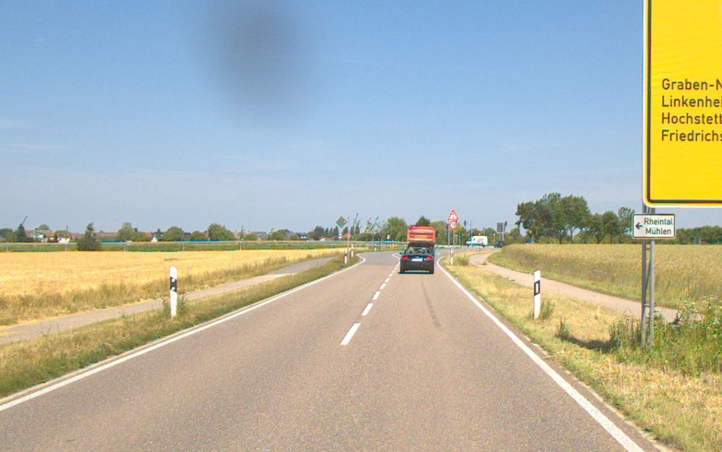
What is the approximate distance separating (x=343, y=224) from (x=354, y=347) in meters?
55.9

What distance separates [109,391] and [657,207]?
7.59 metres

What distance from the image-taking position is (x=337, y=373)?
38.9 feet

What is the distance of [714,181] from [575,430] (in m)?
6.10

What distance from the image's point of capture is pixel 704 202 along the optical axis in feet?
48.8

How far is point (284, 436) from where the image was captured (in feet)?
25.9

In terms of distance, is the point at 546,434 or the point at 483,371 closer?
the point at 546,434

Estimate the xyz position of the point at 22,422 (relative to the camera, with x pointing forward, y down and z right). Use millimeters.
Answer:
(8795, 1645, -2972)

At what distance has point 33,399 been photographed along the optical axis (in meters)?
10.1

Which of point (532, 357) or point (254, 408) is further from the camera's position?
point (532, 357)

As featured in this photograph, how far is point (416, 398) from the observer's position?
982 centimetres

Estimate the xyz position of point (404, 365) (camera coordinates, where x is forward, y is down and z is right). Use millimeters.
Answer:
(12522, 1715, 566)

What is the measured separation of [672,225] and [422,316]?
8531 millimetres

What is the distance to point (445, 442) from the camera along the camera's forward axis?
7582 millimetres

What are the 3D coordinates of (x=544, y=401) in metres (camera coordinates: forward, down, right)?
(9.66, 1.68, 1.85)

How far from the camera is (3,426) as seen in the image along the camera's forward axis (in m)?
8.59

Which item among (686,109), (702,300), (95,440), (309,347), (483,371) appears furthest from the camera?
(702,300)

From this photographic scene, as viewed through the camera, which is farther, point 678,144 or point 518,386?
point 678,144

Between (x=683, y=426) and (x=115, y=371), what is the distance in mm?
7235

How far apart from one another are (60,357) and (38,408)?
346 centimetres

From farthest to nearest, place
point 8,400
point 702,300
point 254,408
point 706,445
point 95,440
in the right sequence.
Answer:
1. point 702,300
2. point 8,400
3. point 254,408
4. point 95,440
5. point 706,445

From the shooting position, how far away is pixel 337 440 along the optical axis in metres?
7.77

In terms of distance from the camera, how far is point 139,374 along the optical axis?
472 inches
